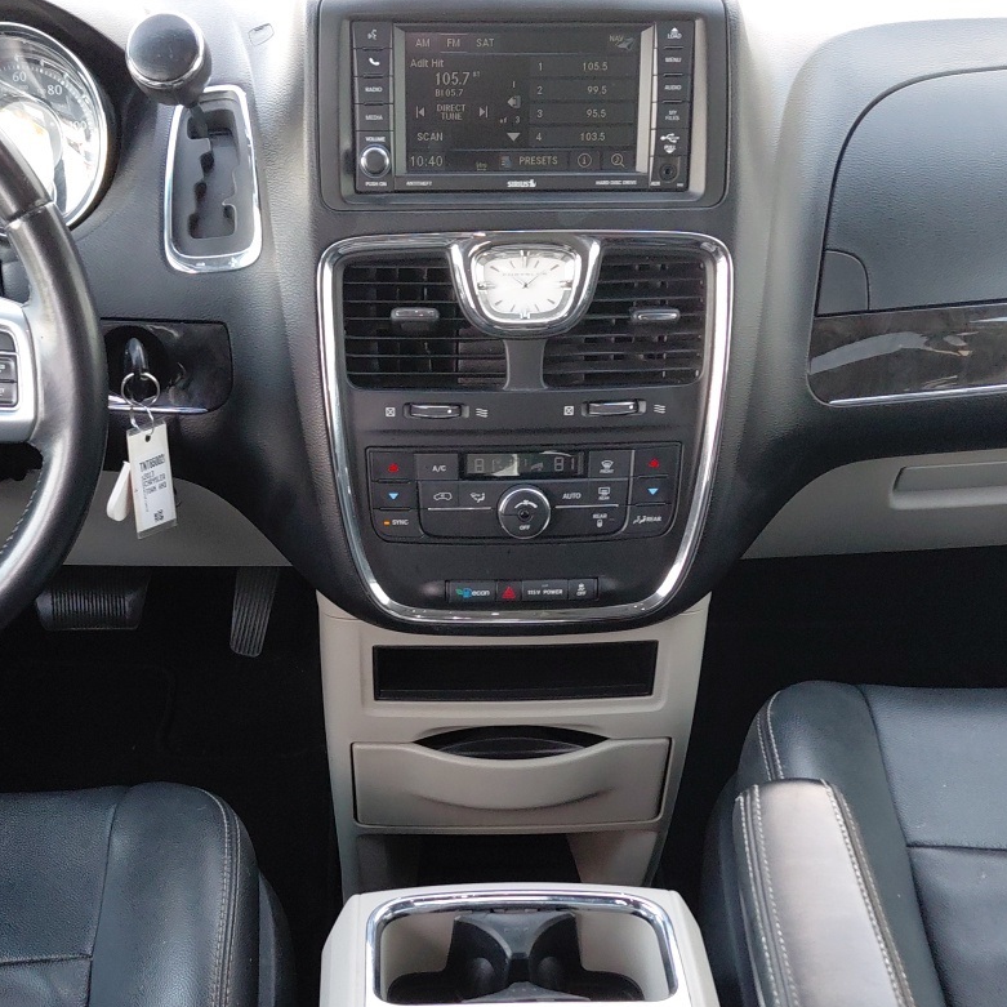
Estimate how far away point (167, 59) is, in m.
0.830
